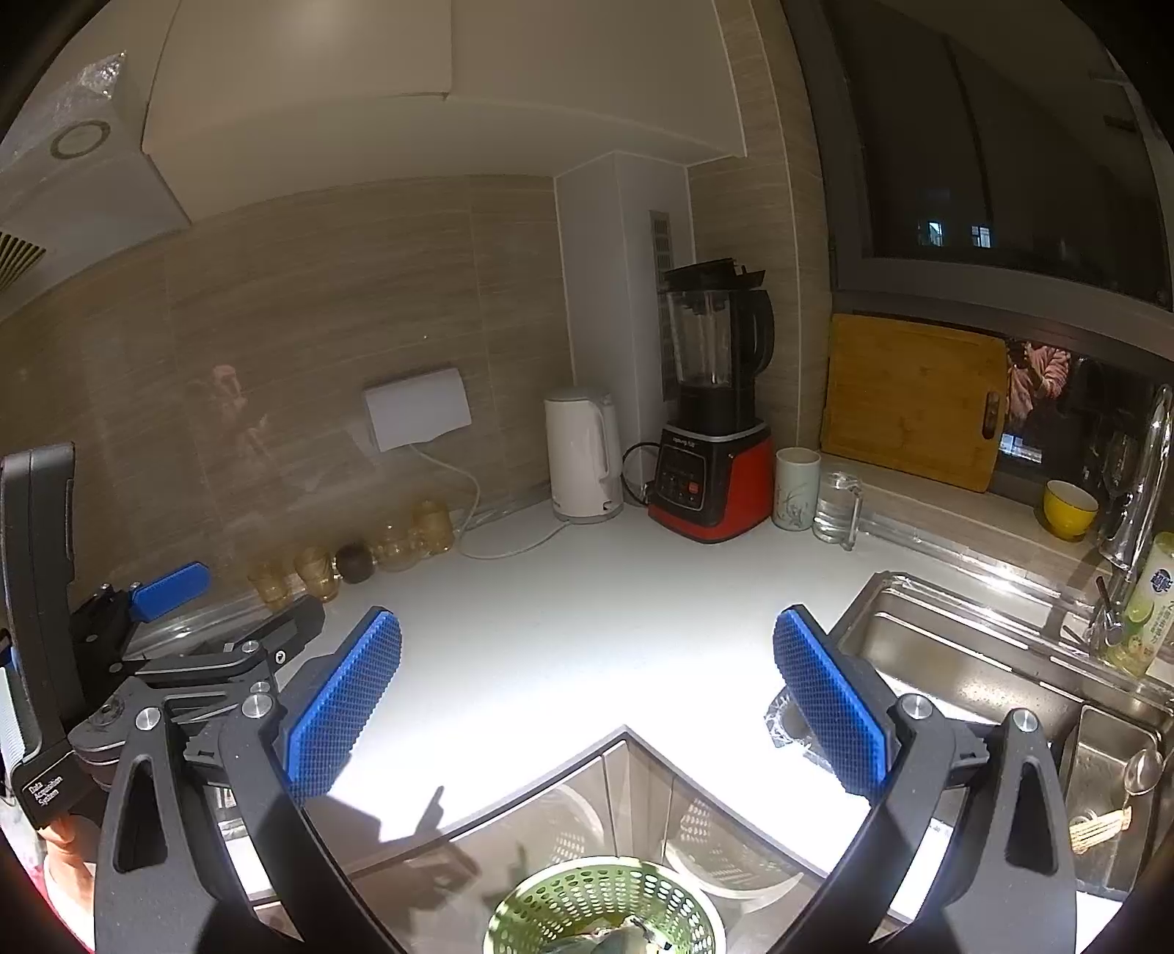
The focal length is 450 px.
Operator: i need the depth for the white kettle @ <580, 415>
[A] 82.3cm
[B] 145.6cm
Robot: A
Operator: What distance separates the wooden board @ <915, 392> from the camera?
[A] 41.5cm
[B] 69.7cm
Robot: B
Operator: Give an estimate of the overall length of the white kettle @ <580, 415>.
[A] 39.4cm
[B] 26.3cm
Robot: B
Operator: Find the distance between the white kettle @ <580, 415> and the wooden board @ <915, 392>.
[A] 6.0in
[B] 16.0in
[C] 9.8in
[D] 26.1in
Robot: D
